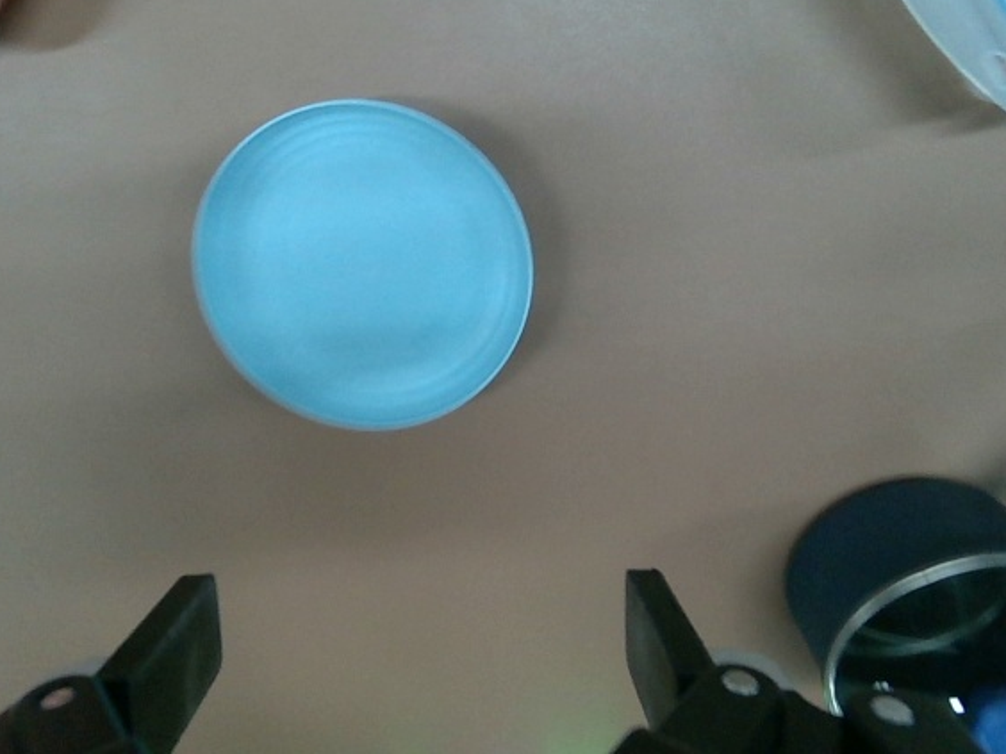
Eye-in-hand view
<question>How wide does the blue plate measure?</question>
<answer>0.203 m.</answer>
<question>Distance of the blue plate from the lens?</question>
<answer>0.420 m.</answer>
